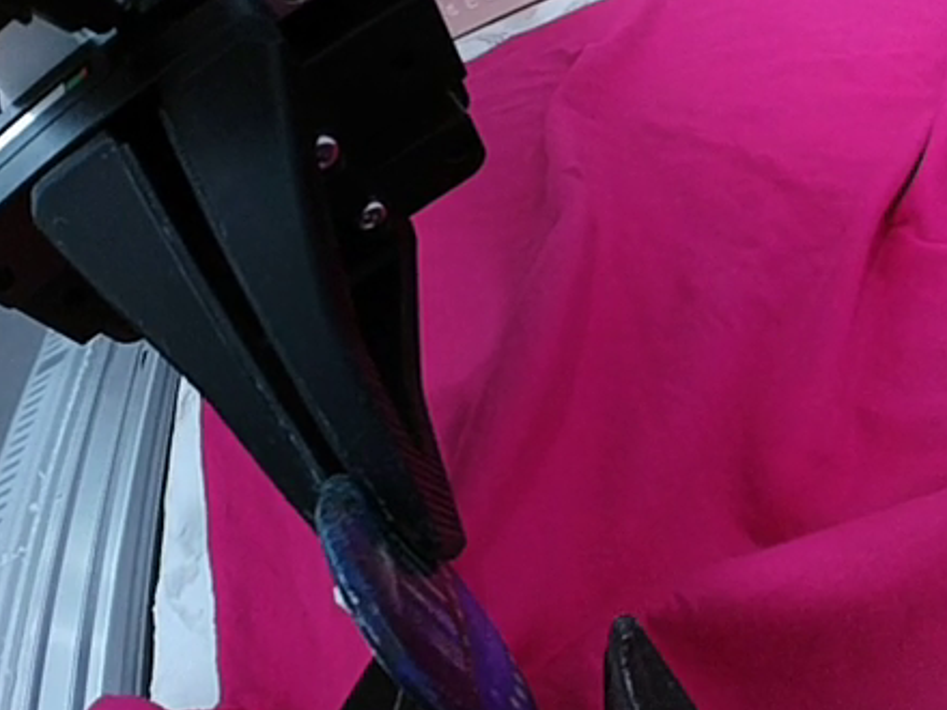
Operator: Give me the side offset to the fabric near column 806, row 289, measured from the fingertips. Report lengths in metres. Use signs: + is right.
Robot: 0.092
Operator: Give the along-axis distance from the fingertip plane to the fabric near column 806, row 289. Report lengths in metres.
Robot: 0.128
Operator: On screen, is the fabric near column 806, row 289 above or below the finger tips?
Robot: above
